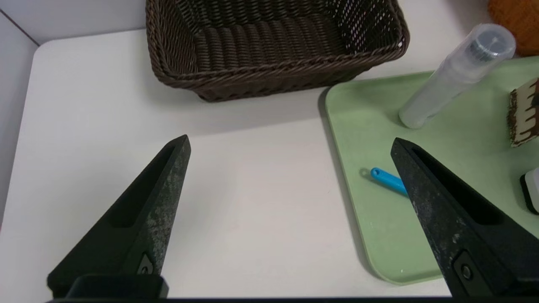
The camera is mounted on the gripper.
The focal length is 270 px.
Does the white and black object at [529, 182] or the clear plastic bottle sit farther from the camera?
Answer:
white and black object
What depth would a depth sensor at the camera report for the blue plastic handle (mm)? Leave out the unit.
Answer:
330
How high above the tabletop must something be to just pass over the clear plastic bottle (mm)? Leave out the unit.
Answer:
155
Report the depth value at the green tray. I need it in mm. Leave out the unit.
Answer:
374
